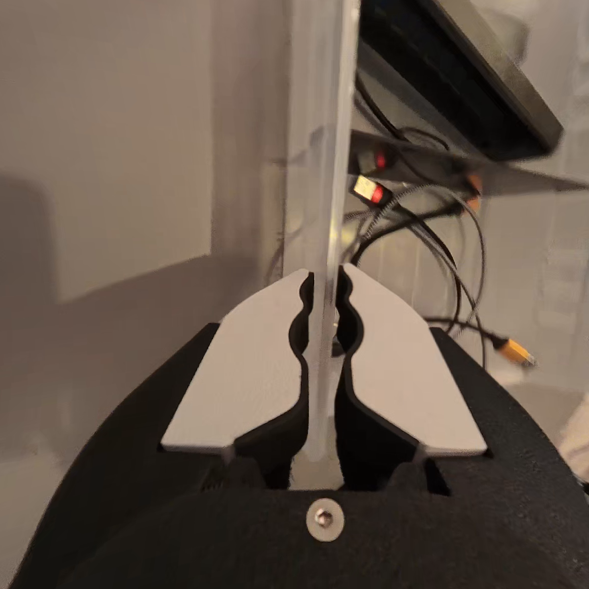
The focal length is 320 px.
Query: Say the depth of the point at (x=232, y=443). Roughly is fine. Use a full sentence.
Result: The camera is separated from the point at (x=232, y=443) by 0.07 m.
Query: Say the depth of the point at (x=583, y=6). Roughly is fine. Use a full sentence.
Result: The camera is separated from the point at (x=583, y=6) by 0.22 m.
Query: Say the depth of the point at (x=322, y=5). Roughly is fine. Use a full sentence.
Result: The camera is separated from the point at (x=322, y=5) by 0.13 m.
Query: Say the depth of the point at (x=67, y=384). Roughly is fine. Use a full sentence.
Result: The camera is separated from the point at (x=67, y=384) by 0.19 m.
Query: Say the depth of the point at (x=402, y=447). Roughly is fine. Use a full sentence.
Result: The camera is separated from the point at (x=402, y=447) by 0.06 m.
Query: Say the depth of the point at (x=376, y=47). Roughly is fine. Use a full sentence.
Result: The camera is separated from the point at (x=376, y=47) by 0.20 m.
